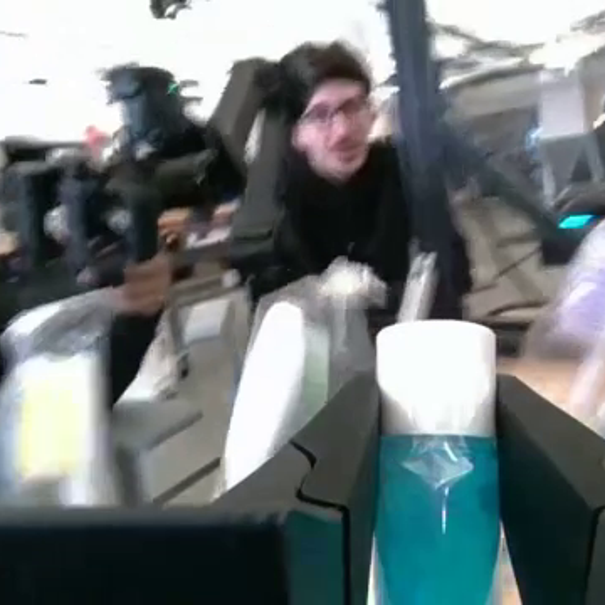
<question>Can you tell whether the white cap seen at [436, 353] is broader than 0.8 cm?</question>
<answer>yes</answer>
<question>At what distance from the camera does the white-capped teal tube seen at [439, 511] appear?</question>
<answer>8.7 cm</answer>
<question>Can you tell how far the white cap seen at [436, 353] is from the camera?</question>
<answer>9.4 cm</answer>
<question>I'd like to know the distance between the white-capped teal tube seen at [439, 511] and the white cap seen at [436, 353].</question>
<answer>2.6 cm</answer>
